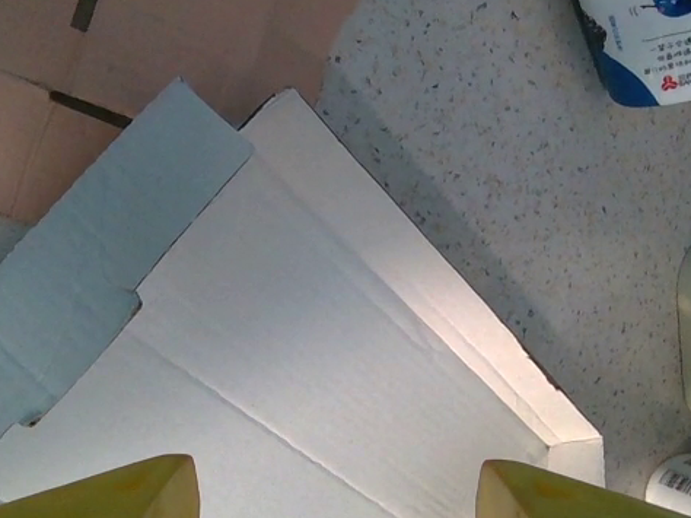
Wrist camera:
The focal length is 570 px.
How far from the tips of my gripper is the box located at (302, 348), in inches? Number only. 4.7
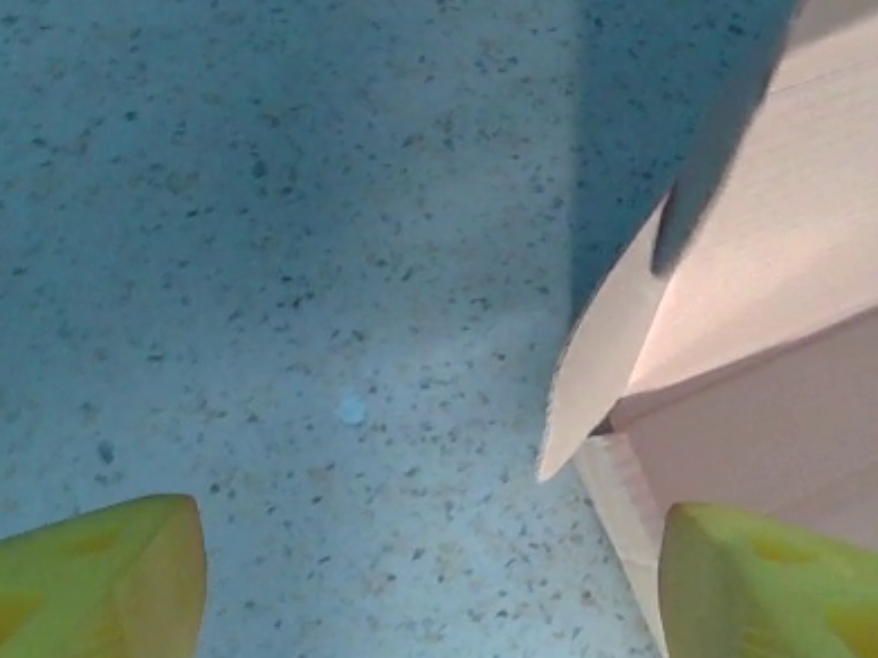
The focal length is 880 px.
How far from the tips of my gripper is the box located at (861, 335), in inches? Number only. 8.2
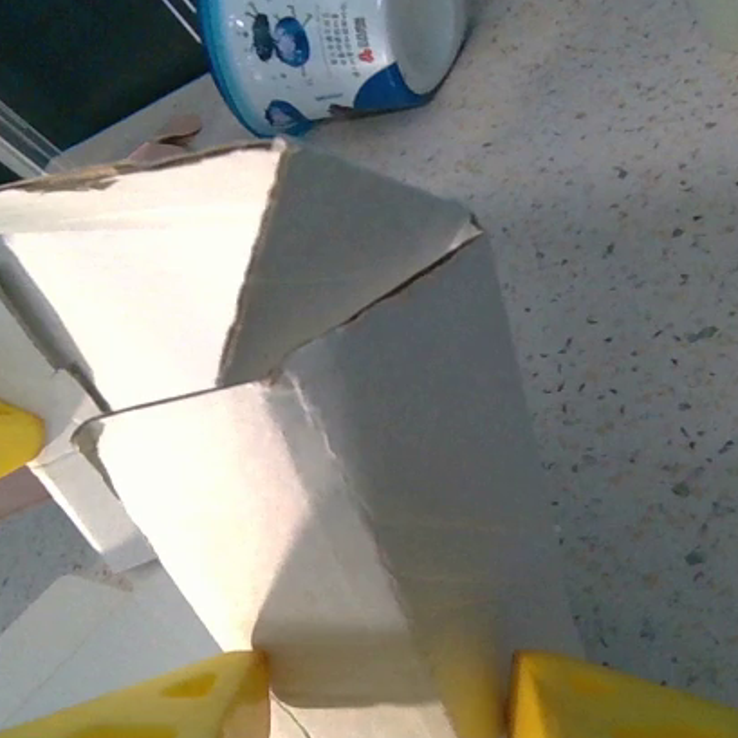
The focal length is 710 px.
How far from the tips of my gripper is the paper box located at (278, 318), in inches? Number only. 2.1
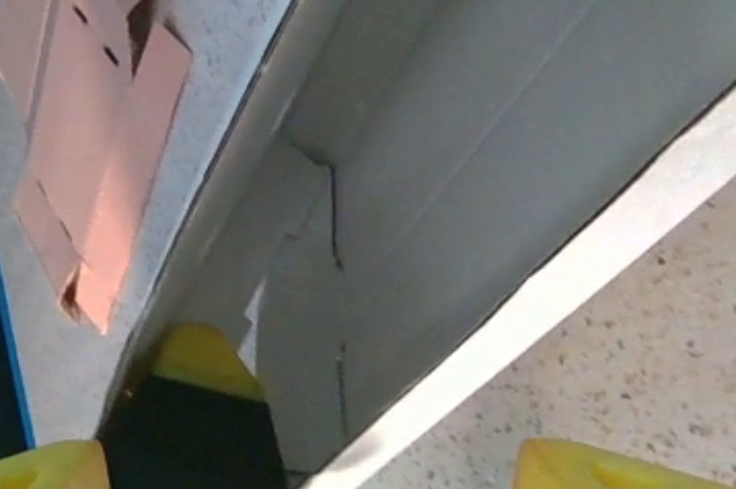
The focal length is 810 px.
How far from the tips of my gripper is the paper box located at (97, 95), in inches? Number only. 16.8
